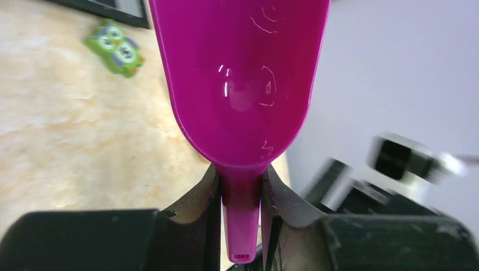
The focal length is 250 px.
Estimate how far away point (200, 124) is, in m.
0.10
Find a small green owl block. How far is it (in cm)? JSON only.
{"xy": [115, 48], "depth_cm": 32.4}
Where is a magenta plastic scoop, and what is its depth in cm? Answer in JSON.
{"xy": [240, 45], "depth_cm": 8.6}
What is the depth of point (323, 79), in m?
0.84
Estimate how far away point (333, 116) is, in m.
0.82
